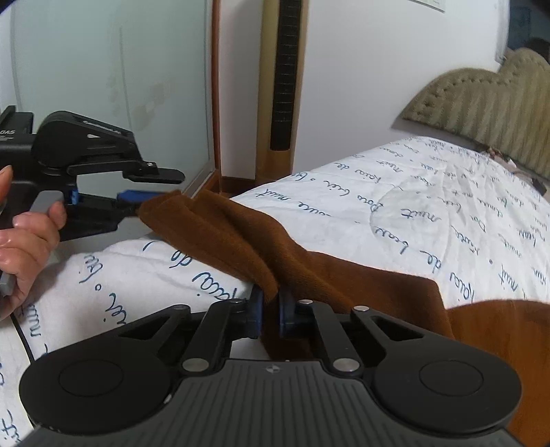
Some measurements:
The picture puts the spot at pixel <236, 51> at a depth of 0.81 m.
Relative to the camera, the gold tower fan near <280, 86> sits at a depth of 0.65 m.
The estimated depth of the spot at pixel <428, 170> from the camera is 0.39 m.
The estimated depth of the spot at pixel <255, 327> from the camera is 0.09 m.
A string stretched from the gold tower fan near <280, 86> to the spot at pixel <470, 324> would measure 0.72 m.
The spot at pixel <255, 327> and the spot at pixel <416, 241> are 0.19 m apart.
